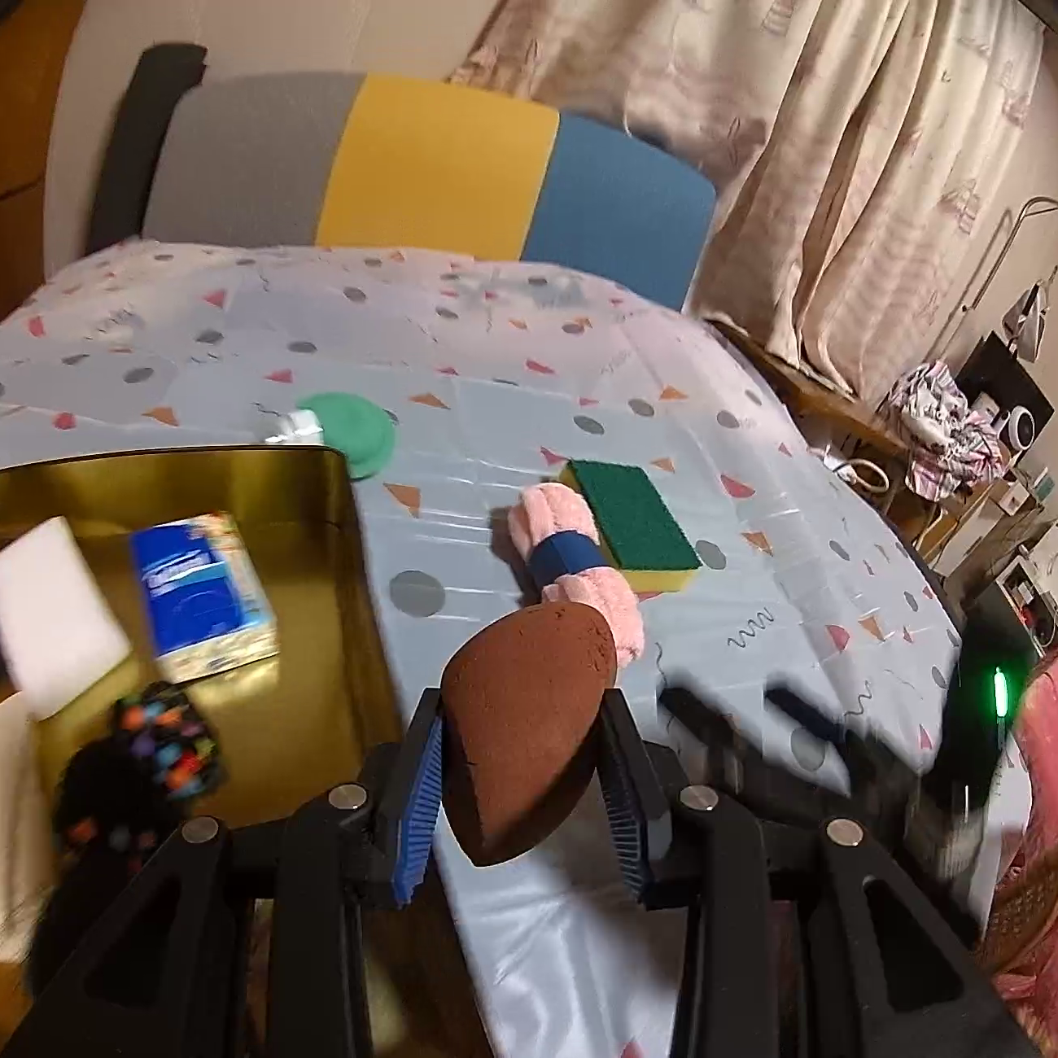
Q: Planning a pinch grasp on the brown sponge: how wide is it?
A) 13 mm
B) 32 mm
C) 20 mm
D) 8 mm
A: B) 32 mm
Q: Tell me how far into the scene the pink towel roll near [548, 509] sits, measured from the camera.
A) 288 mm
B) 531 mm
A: A) 288 mm
